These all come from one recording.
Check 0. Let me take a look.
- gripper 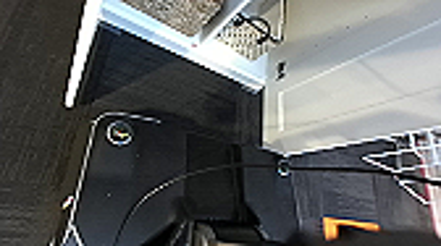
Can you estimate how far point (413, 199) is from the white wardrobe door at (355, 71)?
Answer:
2020 millimeters.
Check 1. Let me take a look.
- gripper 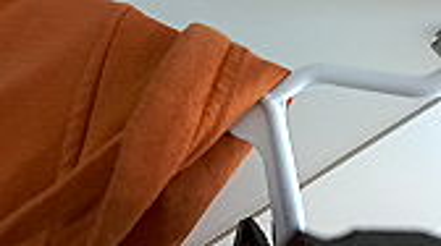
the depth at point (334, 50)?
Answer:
269 millimeters.
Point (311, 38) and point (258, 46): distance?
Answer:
62 millimeters.
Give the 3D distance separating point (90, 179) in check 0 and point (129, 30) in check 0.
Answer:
652 millimeters.
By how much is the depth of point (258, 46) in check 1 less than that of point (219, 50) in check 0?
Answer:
771 millimeters.
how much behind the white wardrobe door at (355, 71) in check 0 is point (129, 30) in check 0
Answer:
147 millimeters.
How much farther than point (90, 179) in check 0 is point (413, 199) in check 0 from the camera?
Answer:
1608 millimeters.
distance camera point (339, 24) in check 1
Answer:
276 millimeters.
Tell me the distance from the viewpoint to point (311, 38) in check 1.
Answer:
275 millimeters.
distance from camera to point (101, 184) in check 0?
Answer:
467 millimeters.
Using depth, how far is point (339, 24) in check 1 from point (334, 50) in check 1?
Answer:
36 millimeters.
